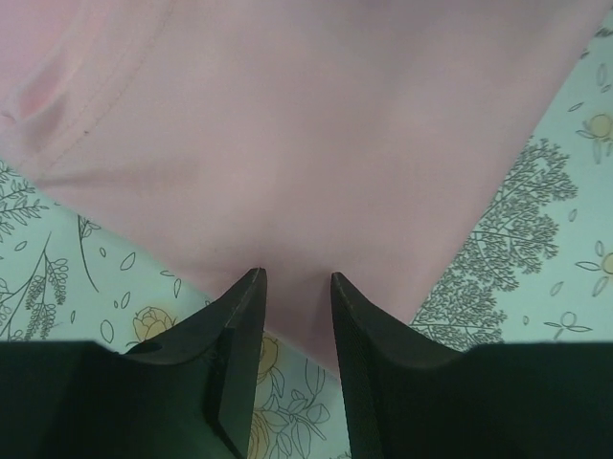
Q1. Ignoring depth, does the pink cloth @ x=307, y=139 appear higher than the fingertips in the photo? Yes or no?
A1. Yes.

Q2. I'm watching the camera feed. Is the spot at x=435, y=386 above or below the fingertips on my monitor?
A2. Below.

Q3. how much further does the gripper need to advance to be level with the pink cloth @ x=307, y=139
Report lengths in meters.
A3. 0.046 meters.

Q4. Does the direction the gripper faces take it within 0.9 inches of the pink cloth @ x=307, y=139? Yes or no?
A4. No.

